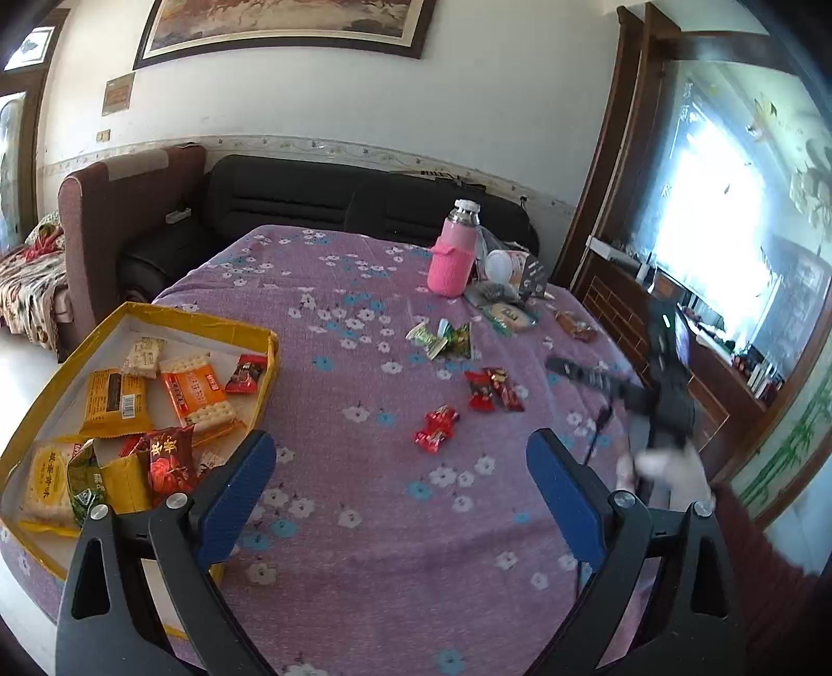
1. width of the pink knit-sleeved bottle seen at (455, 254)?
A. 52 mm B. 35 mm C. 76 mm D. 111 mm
C
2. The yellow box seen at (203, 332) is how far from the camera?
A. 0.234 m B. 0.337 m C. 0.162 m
B
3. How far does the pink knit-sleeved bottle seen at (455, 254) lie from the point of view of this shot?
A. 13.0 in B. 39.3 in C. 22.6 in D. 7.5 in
C
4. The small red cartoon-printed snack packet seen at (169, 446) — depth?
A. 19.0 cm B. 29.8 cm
A
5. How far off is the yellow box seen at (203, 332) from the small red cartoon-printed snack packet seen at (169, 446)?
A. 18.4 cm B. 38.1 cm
A
